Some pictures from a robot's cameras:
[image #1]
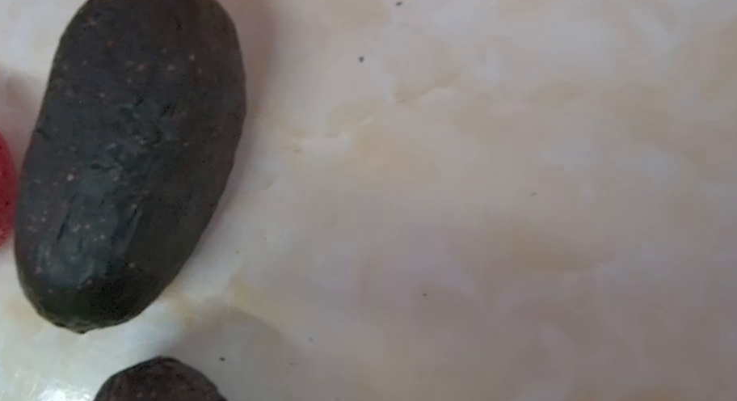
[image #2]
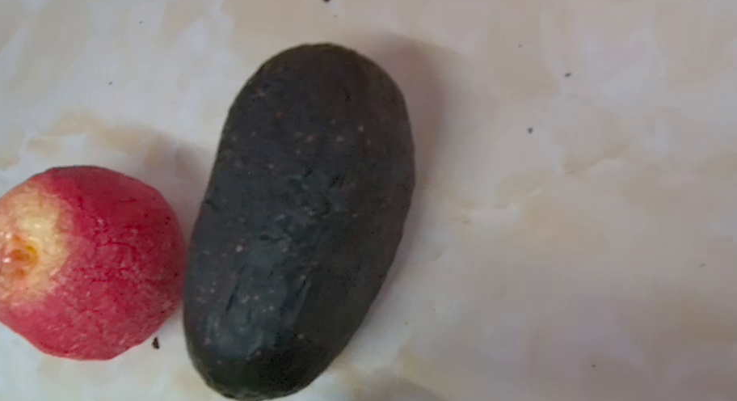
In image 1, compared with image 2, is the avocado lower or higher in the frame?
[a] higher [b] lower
[a] higher

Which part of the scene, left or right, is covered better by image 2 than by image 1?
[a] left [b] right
[a] left

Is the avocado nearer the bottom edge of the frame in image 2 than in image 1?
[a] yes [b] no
[a] yes

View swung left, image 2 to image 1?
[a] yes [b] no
[b] no

